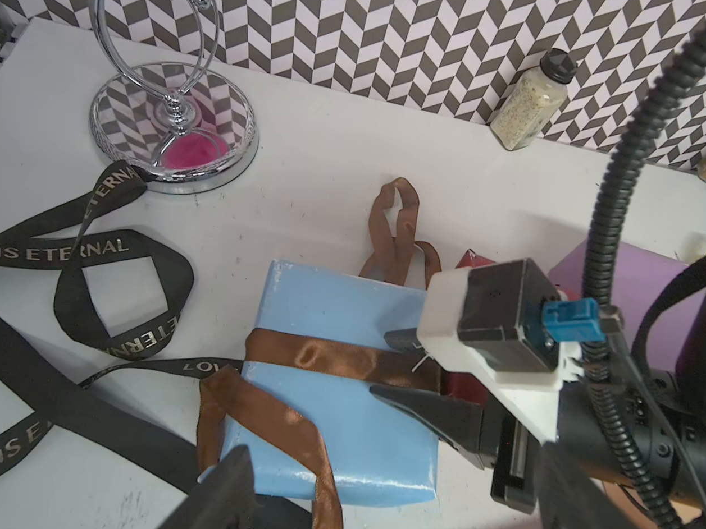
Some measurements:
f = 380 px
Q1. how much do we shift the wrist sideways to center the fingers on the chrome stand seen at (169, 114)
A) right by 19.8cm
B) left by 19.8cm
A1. B

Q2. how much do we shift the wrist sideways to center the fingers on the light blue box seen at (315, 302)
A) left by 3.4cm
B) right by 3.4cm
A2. A

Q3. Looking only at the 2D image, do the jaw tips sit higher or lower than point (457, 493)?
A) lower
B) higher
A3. B

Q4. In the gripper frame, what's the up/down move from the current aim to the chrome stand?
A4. up by 1.4cm

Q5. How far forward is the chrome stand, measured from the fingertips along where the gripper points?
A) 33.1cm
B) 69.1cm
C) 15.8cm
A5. A

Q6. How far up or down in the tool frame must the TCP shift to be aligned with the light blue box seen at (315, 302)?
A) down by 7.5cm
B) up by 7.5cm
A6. A

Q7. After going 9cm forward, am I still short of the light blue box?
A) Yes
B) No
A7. A

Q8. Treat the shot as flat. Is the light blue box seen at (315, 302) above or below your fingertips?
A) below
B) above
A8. B

